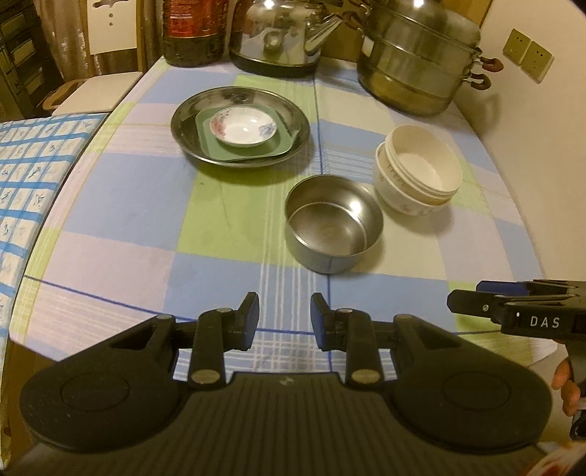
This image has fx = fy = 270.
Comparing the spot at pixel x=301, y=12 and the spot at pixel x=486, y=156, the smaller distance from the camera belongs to the spot at pixel x=301, y=12.
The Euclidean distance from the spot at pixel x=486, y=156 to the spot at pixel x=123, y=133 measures eighty centimetres.
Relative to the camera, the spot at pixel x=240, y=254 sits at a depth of thirty-one centimetres.
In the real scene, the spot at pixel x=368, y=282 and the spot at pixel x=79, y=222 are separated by thirty-eight centimetres, point to point.
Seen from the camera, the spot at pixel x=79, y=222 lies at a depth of twenty-nine centimetres.
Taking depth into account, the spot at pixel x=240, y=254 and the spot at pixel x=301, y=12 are fifty-one centimetres apart.
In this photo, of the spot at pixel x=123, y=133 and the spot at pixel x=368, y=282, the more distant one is the spot at pixel x=123, y=133.
